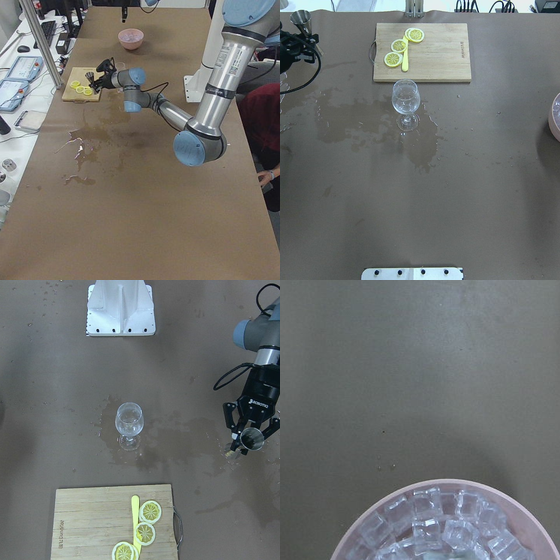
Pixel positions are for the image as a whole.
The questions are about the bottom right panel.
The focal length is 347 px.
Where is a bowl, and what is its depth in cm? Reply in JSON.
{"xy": [348, 555], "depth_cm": 28.4}
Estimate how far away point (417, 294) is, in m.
0.407
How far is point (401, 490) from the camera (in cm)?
27.8
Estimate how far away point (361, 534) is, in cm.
28.7
